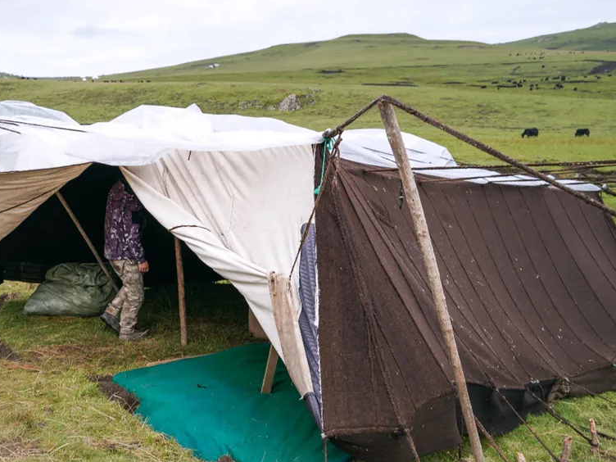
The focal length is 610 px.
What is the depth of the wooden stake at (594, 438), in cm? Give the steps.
Edge pixels: (592, 417), (596, 454)
True size ≈ 25.7 cm
Apparent size = sqrt((596 - 592)^2 + (454 - 417)^2) = 37 px
Distance from the camera = focal length * true size / apparent size = 610 * 25.7 / 37 = 423.7 cm
